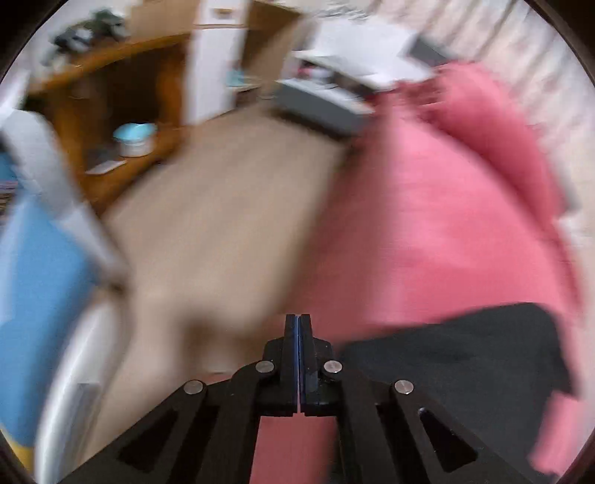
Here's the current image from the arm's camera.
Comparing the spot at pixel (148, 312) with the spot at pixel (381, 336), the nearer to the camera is the spot at pixel (381, 336).
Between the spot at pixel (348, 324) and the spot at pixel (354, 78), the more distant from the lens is the spot at pixel (354, 78).
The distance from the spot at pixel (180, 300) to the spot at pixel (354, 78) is 141.8 centimeters.
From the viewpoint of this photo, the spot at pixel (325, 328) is 27.1 centimeters away.
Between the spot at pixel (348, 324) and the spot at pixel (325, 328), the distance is 5.3 centimeters.
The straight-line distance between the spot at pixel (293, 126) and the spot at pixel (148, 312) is 119.6 centimeters.
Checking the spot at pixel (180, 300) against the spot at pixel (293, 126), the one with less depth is the spot at pixel (180, 300).
